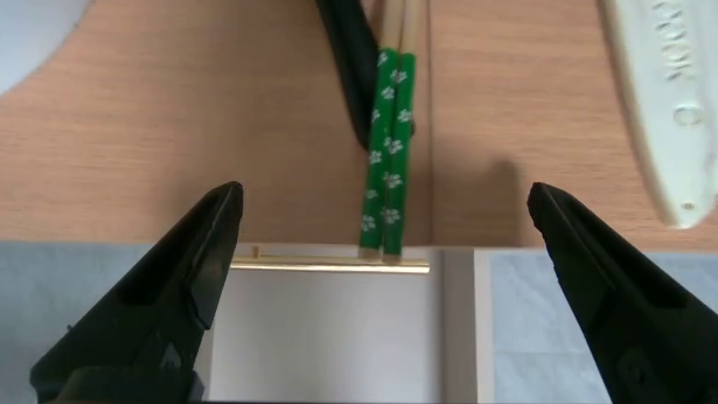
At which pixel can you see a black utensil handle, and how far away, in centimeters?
(343, 50), 16.3 centimeters

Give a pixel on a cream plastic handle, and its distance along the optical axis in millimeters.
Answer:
[671,110], 167 millimeters

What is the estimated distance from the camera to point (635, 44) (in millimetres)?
171

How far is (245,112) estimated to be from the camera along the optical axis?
0.537 ft

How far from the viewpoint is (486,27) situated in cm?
17.8

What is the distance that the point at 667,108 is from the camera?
16.7 centimetres

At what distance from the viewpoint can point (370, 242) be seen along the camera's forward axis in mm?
148

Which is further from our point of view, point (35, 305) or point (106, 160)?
point (35, 305)

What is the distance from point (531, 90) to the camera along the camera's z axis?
0.173 meters

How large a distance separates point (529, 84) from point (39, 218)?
0.701 feet

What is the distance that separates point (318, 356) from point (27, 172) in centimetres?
45.5

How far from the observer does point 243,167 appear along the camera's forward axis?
160mm

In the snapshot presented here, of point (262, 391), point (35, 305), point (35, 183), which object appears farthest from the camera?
point (35, 305)

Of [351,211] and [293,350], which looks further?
[293,350]

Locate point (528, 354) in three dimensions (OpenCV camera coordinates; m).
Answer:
(0.404, 0.365, 0.910)

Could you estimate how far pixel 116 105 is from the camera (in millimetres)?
155

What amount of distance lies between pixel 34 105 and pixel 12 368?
1.059 metres

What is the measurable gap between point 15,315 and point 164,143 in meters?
1.063

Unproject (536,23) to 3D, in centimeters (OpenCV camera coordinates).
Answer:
(8.3, -8.3, 17.8)
